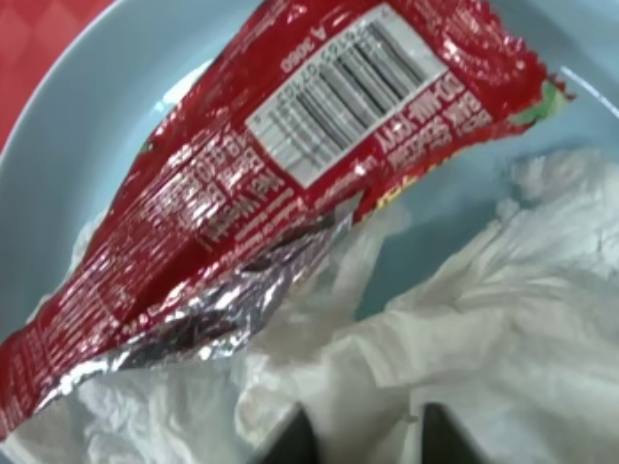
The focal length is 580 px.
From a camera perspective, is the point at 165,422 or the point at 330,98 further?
the point at 165,422

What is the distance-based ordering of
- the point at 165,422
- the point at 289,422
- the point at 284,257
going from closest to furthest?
the point at 289,422 < the point at 284,257 < the point at 165,422

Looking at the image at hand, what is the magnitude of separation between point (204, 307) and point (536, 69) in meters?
0.071

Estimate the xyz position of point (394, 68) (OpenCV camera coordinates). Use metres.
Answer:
(0.014, -0.028, 0.095)

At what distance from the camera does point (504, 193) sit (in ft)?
0.386

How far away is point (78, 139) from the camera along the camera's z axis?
0.147 metres

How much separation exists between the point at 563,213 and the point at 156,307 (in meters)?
0.078

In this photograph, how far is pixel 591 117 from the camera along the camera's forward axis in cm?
10.4

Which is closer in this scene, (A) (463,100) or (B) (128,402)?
(A) (463,100)

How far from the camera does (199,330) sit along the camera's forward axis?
111mm

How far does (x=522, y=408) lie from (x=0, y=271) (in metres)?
0.129

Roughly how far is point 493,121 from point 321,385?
0.167 feet

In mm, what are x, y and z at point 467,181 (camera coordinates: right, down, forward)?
(34, -11, 120)

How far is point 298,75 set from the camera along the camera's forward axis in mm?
100

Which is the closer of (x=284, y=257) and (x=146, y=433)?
(x=284, y=257)

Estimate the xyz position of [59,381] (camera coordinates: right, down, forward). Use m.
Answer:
(-0.048, 0.029, 0.118)

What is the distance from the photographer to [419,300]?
11.1 cm

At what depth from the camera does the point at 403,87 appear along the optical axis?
0.094 meters

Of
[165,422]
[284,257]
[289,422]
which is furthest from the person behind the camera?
[165,422]

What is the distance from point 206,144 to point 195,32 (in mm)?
40

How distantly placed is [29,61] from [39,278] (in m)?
0.062

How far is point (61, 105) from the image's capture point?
5.57 inches

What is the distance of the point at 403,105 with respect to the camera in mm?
94
